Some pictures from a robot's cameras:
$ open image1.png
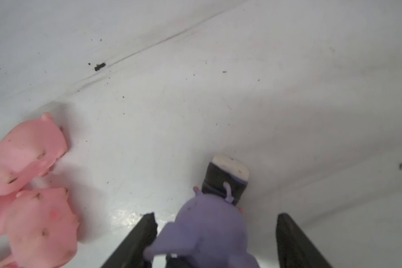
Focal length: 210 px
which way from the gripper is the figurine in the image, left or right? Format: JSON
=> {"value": "left"}
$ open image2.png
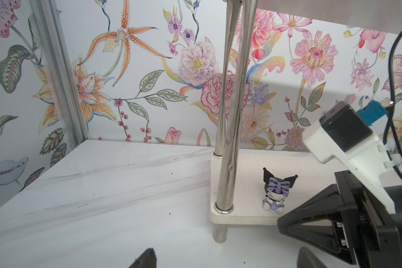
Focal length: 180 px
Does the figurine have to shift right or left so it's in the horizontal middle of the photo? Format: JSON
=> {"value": "left"}
